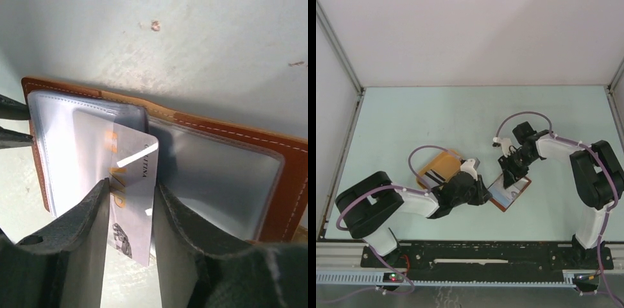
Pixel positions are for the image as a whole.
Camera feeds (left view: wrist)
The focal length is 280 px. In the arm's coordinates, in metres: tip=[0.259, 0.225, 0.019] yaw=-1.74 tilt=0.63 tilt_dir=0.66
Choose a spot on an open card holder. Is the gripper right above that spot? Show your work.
Open card holder: at (302, 174)
Spot straight below the gripper: (130, 185)
Offset right in the picture: about 0.076 m
Offset up in the picture: about 0.024 m
Picture right, in the arm's axes = (cos(yaw), sin(yaw)) = (cos(-1.74), sin(-1.74)) = (-0.168, -0.986)
Picture up, in the arm's axes = (-sin(yaw), cos(yaw)) = (0.986, -0.168)
Move = offset right * picture right + offset up * picture up = 0.076 * (-0.168, -0.986) + 0.024 * (0.986, -0.168) = (0.011, -0.079) m
Target = tip + move = (0.259, 0.225) + (0.011, -0.079) = (0.270, 0.146) m
Length of the move = sqrt(0.011^2 + (-0.079)^2) = 0.080 m
Lined up (within 0.02 m)? 0.080 >= 0.02, so no
